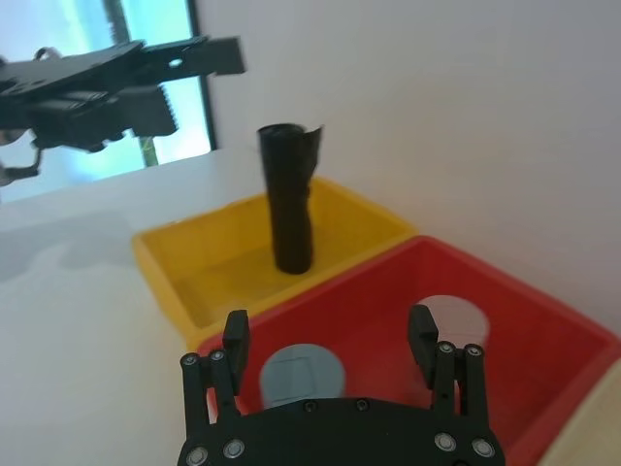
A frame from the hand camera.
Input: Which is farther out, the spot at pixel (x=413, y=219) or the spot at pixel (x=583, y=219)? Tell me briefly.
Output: The spot at pixel (x=413, y=219), it's more distant.
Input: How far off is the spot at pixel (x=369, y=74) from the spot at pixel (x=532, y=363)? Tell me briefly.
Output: Just about 0.354 metres.
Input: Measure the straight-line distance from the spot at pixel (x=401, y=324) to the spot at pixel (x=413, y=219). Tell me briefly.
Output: Roughly 0.165 metres in a straight line.
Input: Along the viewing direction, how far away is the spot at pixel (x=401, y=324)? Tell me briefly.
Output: Around 0.366 metres.
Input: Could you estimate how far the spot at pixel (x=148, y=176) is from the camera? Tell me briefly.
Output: Maybe 0.690 metres.
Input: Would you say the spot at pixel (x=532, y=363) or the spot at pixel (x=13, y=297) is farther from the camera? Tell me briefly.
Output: The spot at pixel (x=13, y=297), by depth.
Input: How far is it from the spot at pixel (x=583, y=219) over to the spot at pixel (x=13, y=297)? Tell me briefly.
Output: They're about 0.583 metres apart.
